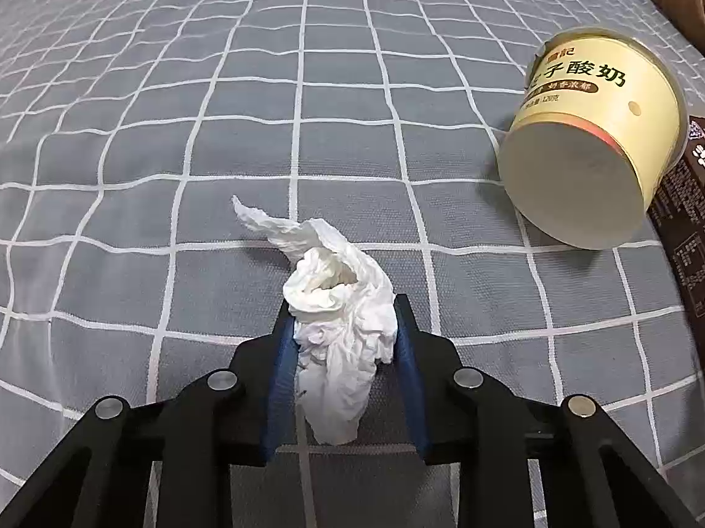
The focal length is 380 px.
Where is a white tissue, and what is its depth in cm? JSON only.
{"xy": [338, 295], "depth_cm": 10.4}
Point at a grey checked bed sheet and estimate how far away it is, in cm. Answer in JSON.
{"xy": [54, 250], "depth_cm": 13.3}
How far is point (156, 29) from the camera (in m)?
0.25
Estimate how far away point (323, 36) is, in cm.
23.9
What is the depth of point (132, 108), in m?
0.19
